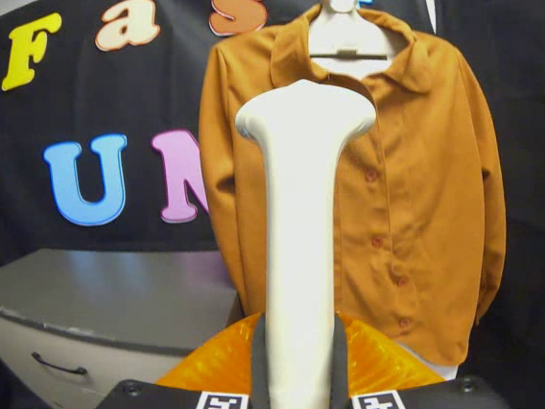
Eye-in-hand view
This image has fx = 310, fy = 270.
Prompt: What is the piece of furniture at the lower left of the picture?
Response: It is a grey cabinet with a dark handle on its front.

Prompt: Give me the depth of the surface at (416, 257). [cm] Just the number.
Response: 41.1

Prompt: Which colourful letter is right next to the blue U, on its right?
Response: A pink letter N is next to the blue U.

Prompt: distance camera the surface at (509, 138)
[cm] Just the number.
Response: 70.3

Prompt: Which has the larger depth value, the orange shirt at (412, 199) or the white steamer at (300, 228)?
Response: orange shirt

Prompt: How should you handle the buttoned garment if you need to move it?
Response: Hold it gently by the fabric or its hanger, and avoid pulling on the buttons.

